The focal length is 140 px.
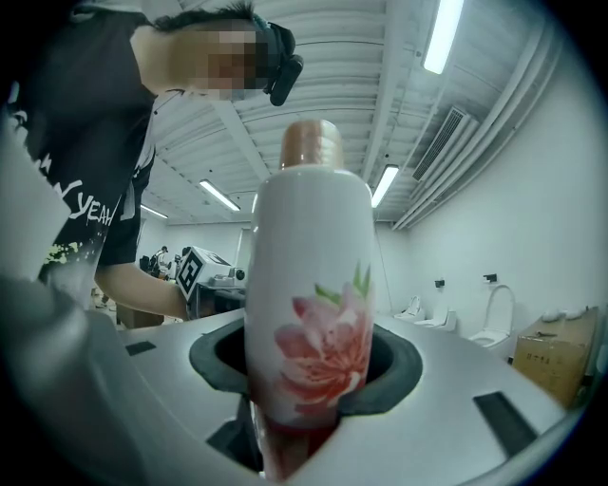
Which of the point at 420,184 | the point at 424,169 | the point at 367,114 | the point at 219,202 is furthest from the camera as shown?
the point at 219,202

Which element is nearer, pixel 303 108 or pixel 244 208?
pixel 303 108

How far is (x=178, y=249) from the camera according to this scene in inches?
197.08

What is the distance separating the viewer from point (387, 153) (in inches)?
76.41

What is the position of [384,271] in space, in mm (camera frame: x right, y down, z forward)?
(2261, 880, 3757)

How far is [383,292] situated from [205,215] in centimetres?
664.7

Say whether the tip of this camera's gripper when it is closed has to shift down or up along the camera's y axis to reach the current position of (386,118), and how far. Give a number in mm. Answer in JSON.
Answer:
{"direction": "up", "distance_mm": 1469}

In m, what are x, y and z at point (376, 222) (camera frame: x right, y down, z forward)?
(2.210, -0.578, 4.152)

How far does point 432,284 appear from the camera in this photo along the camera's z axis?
2564mm

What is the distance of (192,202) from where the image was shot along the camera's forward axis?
389.9cm

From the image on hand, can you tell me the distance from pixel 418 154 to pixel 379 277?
10.419ft

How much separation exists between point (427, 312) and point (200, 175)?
6.135m

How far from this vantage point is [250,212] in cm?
451.8

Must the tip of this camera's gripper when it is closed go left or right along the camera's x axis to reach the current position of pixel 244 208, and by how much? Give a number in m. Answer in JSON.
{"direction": "left", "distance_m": 1.895}

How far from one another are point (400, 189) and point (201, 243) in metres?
6.678

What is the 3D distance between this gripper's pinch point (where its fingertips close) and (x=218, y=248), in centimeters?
565.2

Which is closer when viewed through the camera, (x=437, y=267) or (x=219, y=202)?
(x=437, y=267)

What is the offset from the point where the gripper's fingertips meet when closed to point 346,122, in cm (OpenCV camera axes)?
(56.0, -164.9, 146.5)

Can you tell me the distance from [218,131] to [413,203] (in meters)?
4.080

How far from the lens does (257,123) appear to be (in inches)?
65.04

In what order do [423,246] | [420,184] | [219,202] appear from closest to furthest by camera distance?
[420,184] < [423,246] < [219,202]

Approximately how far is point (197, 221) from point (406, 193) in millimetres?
7172

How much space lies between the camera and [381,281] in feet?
12.192

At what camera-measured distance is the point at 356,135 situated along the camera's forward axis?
174.4 cm

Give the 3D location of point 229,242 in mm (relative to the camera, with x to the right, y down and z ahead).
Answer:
(-2721, 46, 4812)

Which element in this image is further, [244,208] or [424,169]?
[244,208]

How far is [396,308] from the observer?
3.403 meters
